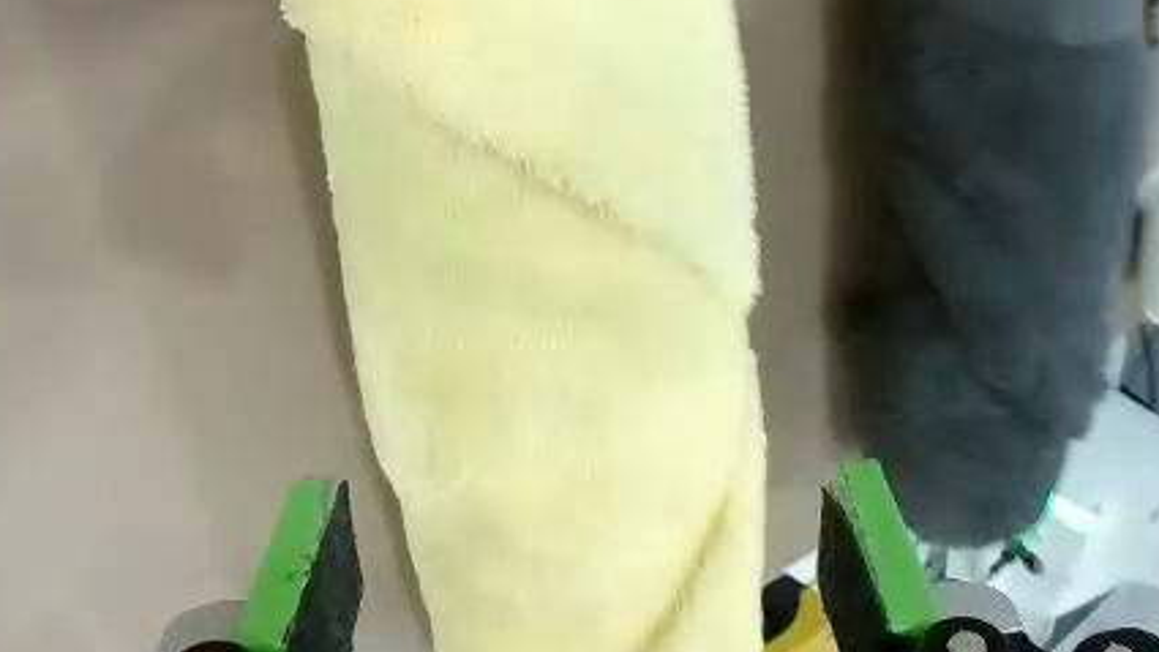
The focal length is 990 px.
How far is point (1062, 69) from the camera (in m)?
0.225
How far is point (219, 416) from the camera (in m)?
0.205
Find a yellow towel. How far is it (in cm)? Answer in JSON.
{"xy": [549, 301], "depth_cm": 16.3}
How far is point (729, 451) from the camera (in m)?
0.190
